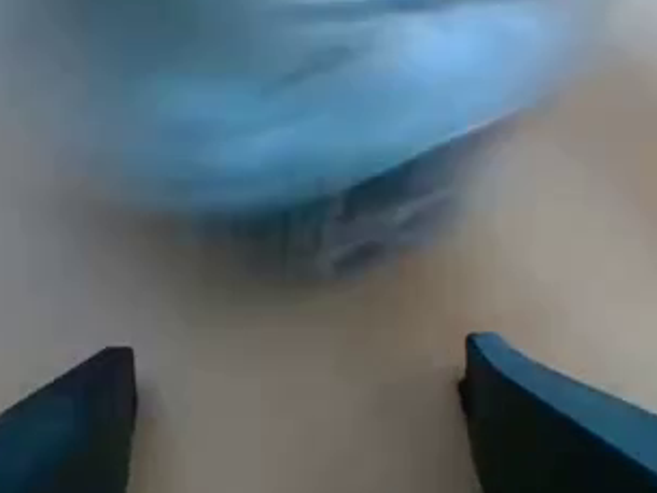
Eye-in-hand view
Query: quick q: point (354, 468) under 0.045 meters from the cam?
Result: no
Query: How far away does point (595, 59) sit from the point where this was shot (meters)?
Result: about 0.122 meters
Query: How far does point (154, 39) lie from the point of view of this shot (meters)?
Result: about 0.118 meters
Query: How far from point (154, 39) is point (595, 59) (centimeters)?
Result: about 7.4 centimeters
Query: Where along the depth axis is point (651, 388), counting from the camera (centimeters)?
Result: about 9.9 centimeters
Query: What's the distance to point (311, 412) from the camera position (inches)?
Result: about 3.7 inches
